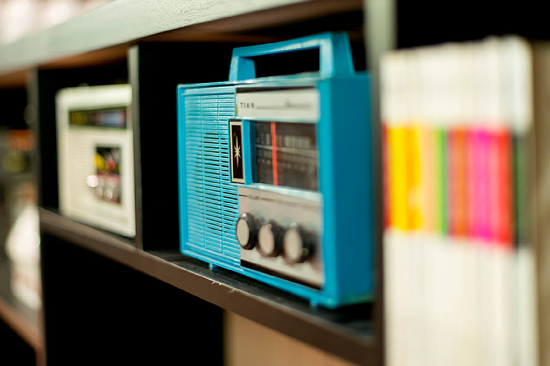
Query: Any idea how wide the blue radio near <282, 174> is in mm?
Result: 210
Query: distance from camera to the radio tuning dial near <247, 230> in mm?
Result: 767
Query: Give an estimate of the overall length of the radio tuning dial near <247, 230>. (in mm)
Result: 30
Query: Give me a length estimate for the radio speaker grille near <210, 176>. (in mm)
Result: 146
